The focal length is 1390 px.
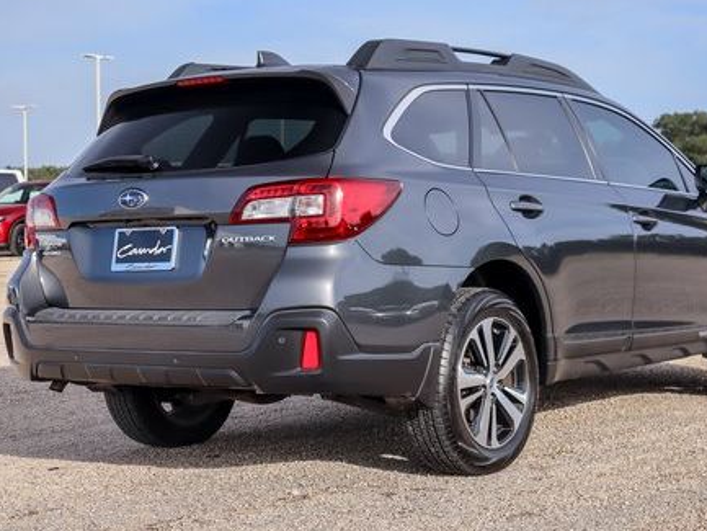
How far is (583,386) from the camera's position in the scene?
871 centimetres

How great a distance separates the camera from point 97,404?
8301 mm

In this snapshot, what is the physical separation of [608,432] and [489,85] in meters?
1.84

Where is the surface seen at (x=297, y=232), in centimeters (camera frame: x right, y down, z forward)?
(-21, -13, 537)

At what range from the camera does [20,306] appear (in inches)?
242

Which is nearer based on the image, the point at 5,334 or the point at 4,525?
the point at 4,525

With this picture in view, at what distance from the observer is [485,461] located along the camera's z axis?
5851 mm

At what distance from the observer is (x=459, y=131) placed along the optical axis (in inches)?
245

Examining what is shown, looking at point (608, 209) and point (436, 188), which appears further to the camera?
point (608, 209)

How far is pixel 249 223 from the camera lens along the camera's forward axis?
5.43 meters

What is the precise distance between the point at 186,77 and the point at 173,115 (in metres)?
0.18

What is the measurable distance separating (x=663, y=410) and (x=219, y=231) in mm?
3277

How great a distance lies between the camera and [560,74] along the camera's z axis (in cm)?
730

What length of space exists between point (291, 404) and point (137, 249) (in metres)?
2.64

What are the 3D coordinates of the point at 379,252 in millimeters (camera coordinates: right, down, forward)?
(102, -51, 5436)

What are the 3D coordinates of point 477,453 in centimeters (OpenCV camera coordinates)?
(52, 78, 581)

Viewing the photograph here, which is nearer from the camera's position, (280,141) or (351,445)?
(280,141)

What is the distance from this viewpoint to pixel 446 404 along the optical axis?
5.67 metres

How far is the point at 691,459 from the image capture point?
6225 mm

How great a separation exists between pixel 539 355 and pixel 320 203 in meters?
1.58

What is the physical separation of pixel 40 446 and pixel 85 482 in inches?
40.0
